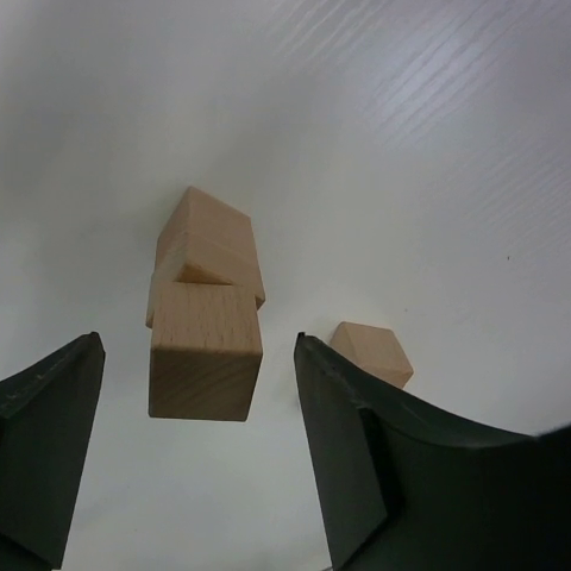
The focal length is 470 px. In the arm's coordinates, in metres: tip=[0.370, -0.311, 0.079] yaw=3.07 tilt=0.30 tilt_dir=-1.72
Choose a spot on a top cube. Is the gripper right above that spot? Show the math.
Top cube: at (205, 347)
Where the gripper would land: (196, 344)
Gap right in the picture ~ 0.003 m
Gap up in the picture ~ 0.017 m
Picture right, in the arm's axes = (cos(yaw), sin(yaw)) = (cos(3.07), sin(3.07)) = (-0.997, 0.072)
Picture up, in the arm's axes = (-sin(yaw), cos(yaw)) = (-0.072, -0.997)
Move = gap right * picture right + gap up * picture up = 0.003 * (-0.997, 0.072) + 0.017 * (-0.072, -0.997) = (-0.004, -0.017) m
Goal = tip + move = (0.370, -0.311) + (-0.004, -0.017) = (0.366, -0.328) m
Length of the move = sqrt((-0.004)**2 + (-0.017)**2) = 0.017 m
Lined up (within 0.02 m)? 0.017 < 0.02, so yes
